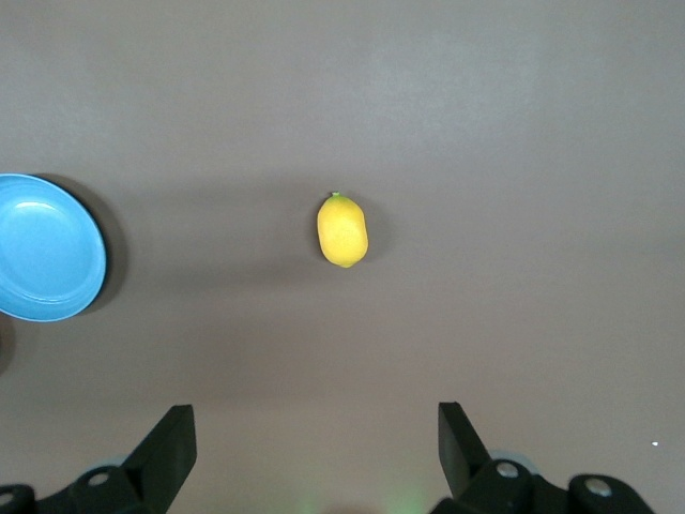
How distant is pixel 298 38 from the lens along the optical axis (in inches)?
18.67

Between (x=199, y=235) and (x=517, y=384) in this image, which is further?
(x=517, y=384)

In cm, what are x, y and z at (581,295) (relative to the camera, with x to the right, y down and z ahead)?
(31.8, 4.9, 55.3)

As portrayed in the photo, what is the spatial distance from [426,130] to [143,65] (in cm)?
34.5

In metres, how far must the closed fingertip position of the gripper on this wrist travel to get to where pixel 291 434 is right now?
0.51

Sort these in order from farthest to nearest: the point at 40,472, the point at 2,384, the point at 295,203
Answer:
the point at 40,472 > the point at 2,384 > the point at 295,203

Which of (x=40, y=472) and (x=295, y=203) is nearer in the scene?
(x=295, y=203)

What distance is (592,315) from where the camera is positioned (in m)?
0.56

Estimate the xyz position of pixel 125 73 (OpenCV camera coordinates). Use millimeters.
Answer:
(-262, -221, 489)

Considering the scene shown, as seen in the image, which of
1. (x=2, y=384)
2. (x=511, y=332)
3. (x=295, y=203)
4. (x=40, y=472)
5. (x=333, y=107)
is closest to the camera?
(x=333, y=107)

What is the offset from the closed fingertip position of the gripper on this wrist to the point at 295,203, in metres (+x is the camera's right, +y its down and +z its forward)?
(-0.052, -0.130, 0.366)

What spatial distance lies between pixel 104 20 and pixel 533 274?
609 mm

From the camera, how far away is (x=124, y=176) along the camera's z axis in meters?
0.52

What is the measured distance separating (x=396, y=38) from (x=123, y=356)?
0.56 meters

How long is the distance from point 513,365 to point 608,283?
0.17m

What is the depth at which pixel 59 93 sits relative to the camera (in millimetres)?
497

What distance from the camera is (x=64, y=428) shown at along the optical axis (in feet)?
2.08

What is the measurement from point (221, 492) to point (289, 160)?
0.54 m

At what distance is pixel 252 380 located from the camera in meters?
0.60

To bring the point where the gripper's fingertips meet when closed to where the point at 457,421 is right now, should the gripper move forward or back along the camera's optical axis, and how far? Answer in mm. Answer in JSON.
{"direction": "back", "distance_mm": 32}

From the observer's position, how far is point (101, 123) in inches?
19.91

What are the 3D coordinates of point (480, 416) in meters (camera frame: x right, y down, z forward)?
(0.200, 0.233, 0.610)

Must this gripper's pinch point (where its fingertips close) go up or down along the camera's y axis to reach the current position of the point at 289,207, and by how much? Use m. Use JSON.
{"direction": "up", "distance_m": 0.126}

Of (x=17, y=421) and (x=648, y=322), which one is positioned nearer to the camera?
(x=648, y=322)

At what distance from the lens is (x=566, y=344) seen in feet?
1.88

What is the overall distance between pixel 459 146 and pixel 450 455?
0.43m

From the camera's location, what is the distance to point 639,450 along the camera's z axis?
62.0cm
